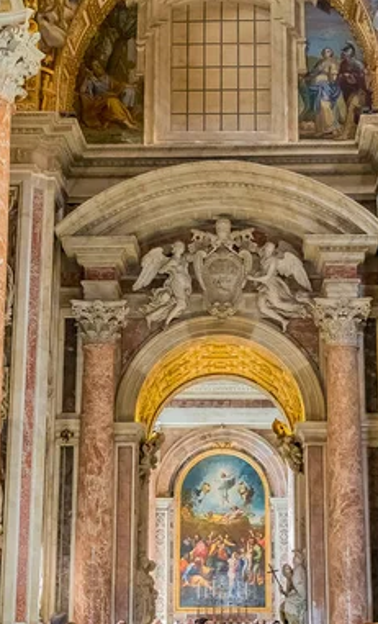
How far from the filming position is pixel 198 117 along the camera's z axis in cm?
2093

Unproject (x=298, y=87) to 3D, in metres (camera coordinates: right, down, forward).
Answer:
(1.94, -3.96, 20.79)

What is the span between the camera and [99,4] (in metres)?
20.5

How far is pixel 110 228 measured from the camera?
64.6 feet

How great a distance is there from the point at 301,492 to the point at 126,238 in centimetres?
553

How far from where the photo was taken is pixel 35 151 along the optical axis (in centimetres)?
1874

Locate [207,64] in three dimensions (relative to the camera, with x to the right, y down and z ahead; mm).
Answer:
(324, -4426, 21134)

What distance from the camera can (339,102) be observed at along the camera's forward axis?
67.6ft

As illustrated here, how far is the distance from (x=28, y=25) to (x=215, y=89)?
8.55 meters

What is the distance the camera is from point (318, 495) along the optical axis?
20110 millimetres

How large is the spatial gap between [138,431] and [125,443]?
11.8 inches

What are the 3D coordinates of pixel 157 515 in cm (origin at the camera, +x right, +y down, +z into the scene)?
(-92, 603, 3488)

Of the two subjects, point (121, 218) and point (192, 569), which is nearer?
point (121, 218)

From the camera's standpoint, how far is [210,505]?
116 ft

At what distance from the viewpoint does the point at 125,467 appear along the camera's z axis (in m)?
20.2

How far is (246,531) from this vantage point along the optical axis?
35150 millimetres

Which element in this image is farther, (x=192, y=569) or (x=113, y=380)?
(x=192, y=569)

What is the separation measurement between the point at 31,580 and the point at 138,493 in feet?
14.4

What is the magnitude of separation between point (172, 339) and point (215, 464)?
15.6 metres

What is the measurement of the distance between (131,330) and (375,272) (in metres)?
4.34

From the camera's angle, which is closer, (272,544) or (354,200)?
(354,200)
